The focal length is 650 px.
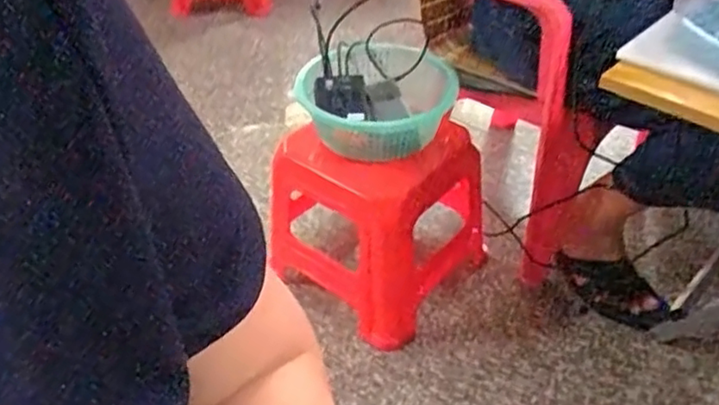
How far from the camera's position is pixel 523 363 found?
1.02 meters

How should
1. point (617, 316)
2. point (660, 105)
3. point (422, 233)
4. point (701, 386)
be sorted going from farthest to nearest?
point (422, 233) → point (617, 316) → point (701, 386) → point (660, 105)

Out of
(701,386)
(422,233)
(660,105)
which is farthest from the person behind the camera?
(422,233)

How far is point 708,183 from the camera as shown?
104.9 cm

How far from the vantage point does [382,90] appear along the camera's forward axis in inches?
41.61

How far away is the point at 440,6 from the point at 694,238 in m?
0.62

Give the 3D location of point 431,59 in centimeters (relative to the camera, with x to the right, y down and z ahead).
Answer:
(12.0, -23.9, 108.6)

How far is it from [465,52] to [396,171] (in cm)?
29.3

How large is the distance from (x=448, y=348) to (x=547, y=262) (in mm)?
278

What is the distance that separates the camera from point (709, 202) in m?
1.09

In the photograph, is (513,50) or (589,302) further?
(589,302)

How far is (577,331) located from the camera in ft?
3.50

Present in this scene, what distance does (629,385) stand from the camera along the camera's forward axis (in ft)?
3.25

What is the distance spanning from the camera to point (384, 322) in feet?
3.42

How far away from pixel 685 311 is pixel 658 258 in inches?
7.90

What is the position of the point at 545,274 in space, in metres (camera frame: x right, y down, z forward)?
(0.333, 0.129, 1.165)

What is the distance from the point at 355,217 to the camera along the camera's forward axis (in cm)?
96.5

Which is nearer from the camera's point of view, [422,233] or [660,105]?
[660,105]

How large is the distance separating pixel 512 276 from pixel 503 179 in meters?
0.32

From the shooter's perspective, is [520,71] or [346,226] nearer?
[520,71]

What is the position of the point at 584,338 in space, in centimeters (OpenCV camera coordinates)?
(36.7, 22.1, 105.6)

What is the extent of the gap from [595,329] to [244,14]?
5.036ft

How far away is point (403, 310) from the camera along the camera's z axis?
1.02 meters
